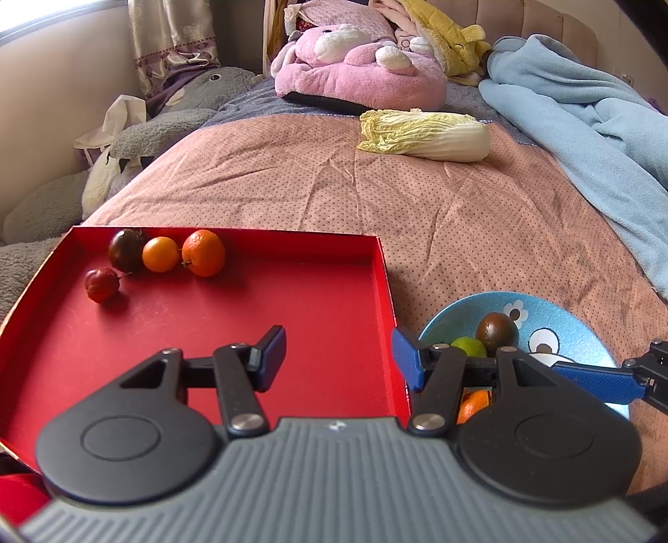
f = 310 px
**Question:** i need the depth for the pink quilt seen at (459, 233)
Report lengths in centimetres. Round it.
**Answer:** Roughly 33 centimetres from the viewpoint.

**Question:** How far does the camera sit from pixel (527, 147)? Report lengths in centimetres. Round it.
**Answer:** The depth is 54 centimetres.

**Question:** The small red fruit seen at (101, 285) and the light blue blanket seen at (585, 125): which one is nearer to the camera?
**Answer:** The small red fruit is in front.

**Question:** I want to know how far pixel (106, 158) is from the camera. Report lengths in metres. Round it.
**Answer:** About 0.69 metres.

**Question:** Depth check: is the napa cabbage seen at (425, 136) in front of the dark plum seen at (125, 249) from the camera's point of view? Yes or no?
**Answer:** no

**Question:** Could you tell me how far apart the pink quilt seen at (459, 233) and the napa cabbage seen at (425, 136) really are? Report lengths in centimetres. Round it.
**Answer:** Approximately 18 centimetres.

